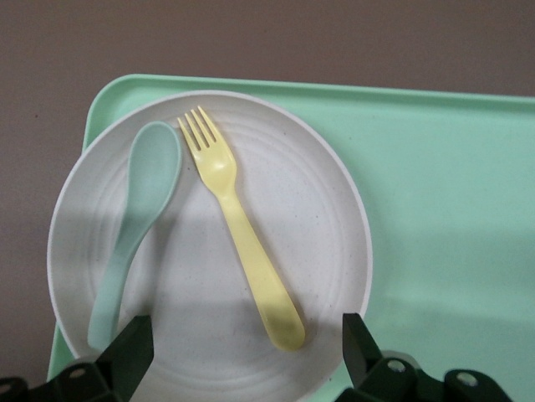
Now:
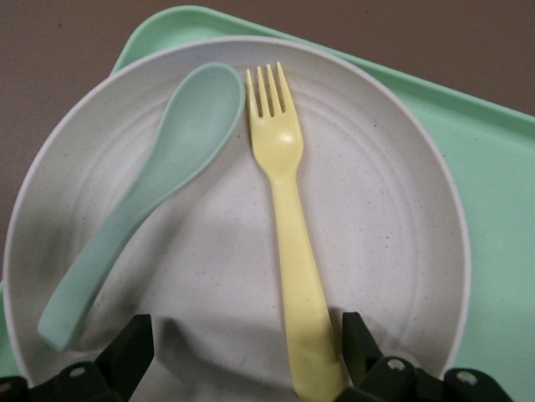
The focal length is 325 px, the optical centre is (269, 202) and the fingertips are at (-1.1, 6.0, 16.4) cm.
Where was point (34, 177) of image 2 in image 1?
[53, 243]
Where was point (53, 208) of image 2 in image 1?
[73, 259]
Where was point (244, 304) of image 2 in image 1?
[224, 292]
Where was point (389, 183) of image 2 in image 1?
[308, 175]
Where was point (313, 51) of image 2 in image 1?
[219, 93]
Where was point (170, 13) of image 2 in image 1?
[112, 86]
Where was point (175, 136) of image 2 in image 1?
[141, 184]
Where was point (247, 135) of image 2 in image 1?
[194, 166]
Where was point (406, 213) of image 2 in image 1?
[325, 195]
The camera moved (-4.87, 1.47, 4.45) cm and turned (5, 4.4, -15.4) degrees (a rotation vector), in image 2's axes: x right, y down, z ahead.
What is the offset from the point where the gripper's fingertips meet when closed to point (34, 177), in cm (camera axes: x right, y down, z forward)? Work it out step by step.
Same point in image 1: (53, 243)
Lens distortion: small
Corrected for the turn = (53, 243) rotated by (-5, -4.4, 15.4) degrees = (6, 208)
Parallax in y = 208 - 177 = 31 px
Pixels from centre = 208 - 202 = 6 px
Depth = (focal length * move down - pixels from centre * move ahead) / parallax = (325 * 1.47 - 6 * 4.45) / 31 = (477.75 - 26.7) / 31 = 451.05 / 31 = 14.6 cm
Right of the camera = (x - centre x) * depth / focal length = (34 - 269) * 14.6 / 325 = -10.6 cm
Down from the camera = (y - centre y) * depth / focal length = (177 - 202) * 14.6 / 325 = -1.1 cm
From the fingertips = (right, down, depth) - fingertips = (-10.6, -1.1, 14.6) - (-1.1, 6.0, 16.4) = (-9.5, -7.1, -1.8) cm
Would closing now pinch that exact spot? no
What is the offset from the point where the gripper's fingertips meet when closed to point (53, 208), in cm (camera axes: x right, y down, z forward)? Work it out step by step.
Same point in image 1: (73, 259)
Lens distortion: small
Corrected for the turn = (73, 259) rotated by (-5, -4.4, 15.4) degrees = (22, 231)
Parallax in x = 22 - 53 = -31 px
Pixels from centre = 22 - 269 = -247 px
Depth = (focal length * move right - pixels from centre * move ahead) / parallax = (325 * (-4.87) - (-247) * 4.45) / (-31) = (-1582.75 - (-1099.15)) / (-31) = -483.6 / (-31) = 15.6 cm
Right of the camera ~ -10.6 cm
Down from the camera ~ 0.3 cm
From the fingertips = (right, down, depth) - fingertips = (-10.6, 0.3, 15.6) - (-1.1, 6.0, 16.4) = (-9.5, -5.7, -0.8) cm
Would closing now pinch that exact spot? no
